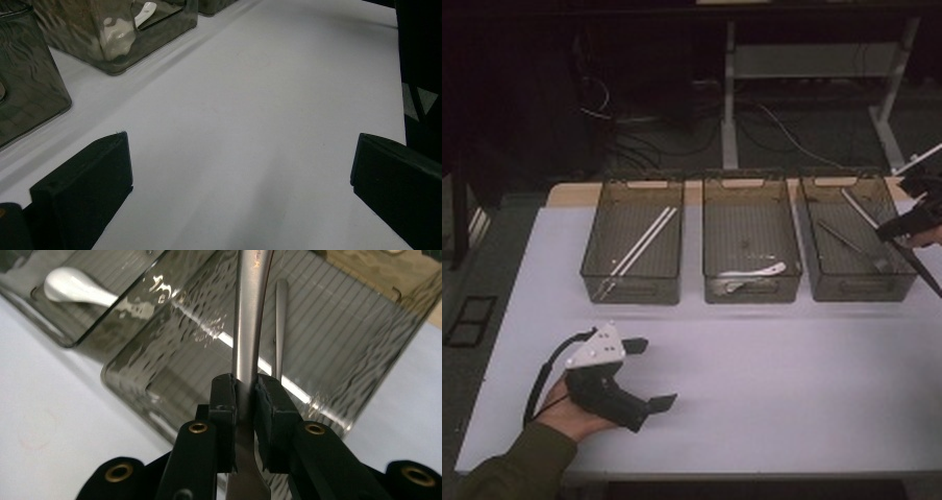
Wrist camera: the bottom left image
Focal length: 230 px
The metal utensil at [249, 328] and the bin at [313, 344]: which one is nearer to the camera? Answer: The metal utensil.
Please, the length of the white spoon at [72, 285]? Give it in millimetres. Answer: 61 mm.
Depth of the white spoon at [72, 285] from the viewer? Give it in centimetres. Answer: 24.0 cm.
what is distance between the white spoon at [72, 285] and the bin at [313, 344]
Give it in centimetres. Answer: 26.1 cm.
